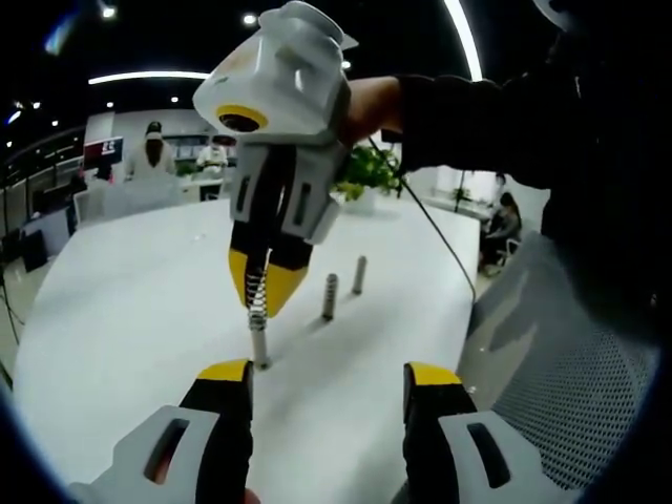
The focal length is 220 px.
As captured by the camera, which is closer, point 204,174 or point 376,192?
point 376,192

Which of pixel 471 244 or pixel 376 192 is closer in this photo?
pixel 471 244

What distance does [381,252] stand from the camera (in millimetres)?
530

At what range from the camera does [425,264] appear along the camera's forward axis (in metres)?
0.494

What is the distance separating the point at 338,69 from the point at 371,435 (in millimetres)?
246

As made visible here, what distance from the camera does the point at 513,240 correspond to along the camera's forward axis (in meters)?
2.452

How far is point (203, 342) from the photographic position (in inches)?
7.77

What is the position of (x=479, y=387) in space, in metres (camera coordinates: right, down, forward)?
(0.154, 0.135, 0.168)

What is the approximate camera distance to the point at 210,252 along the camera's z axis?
1.379 feet

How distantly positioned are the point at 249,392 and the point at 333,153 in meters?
0.134

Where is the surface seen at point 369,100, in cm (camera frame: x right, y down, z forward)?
(2.6, -11.5, 12.9)

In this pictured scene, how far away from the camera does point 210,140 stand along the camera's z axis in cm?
352.3

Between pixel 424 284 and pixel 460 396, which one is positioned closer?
pixel 460 396

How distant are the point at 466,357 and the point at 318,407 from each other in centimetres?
20.4

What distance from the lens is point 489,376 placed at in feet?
0.556

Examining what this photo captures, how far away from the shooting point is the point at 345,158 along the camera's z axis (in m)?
0.127

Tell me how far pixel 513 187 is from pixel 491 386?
3.853m

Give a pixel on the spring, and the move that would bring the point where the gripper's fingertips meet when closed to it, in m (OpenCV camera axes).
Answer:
(254,294), offset (-0.064, -0.032, 0.045)
